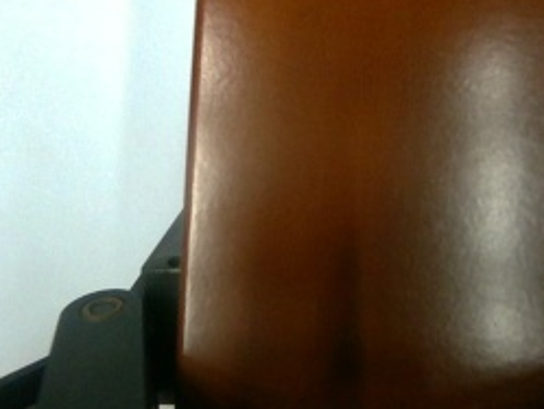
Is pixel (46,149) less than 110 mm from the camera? no
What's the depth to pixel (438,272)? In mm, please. 63 mm from the camera.
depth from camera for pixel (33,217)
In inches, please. About 8.2 in from the camera.
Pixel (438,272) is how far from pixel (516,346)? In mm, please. It's about 15 mm.
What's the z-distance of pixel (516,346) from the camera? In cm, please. Its depth is about 6.3 cm.
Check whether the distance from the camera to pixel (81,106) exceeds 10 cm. yes
